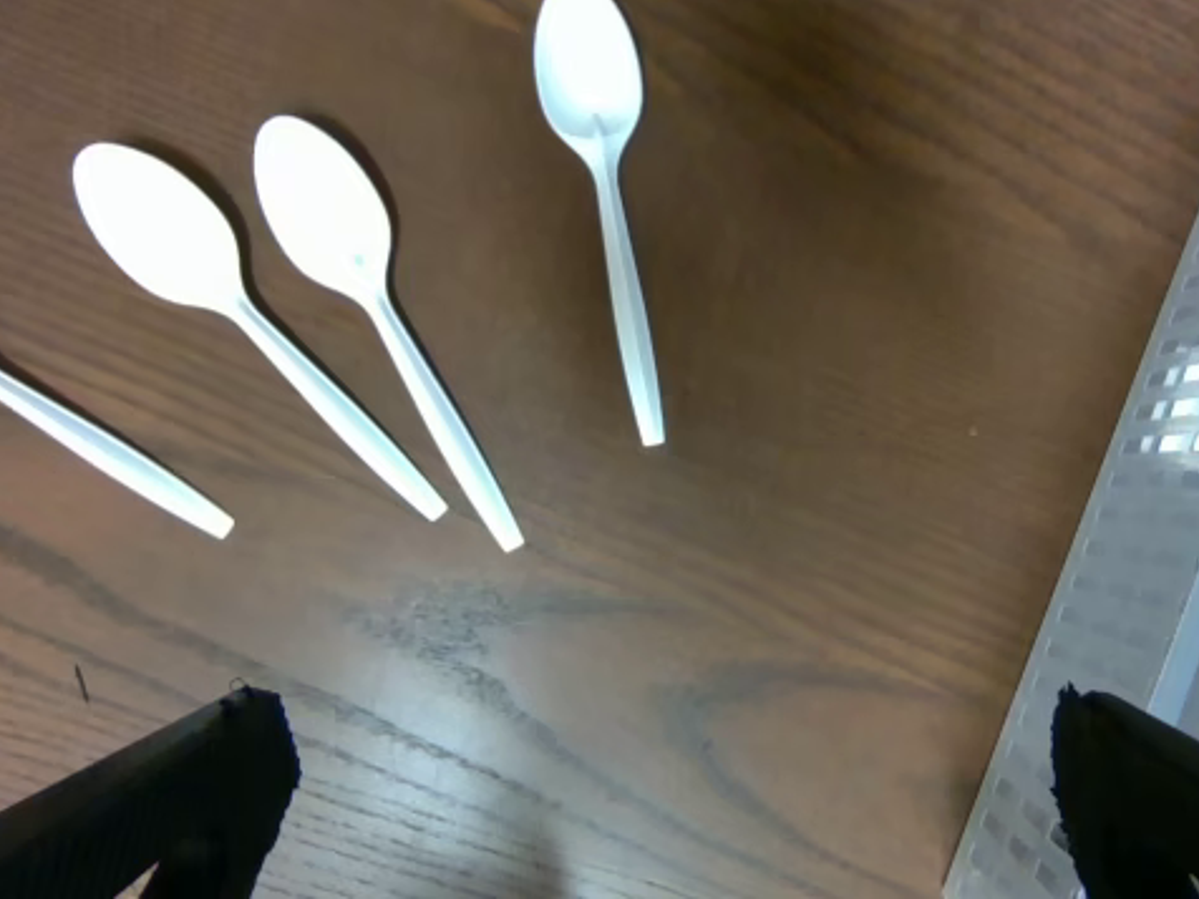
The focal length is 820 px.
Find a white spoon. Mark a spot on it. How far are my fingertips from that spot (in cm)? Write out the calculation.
Where the fingertips would meet: pixel (655, 736), depth ≈ 9.5 cm
White spoon: pixel (318, 195), depth ≈ 28.4 cm
Ahead = object depth - fingertip depth = 28.4 - 9.5 = 18.9 cm
Right of the fingertips ≈ -11.9 cm
Down from the fingertips ≈ -12.2 cm
Straight-line distance = √(ahead² + right² + down²) = √(18.9² + (-11.9)² + (-12.2)²) = 25.4 cm
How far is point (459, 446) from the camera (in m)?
0.29
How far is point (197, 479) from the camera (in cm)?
28.7
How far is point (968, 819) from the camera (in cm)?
31.3
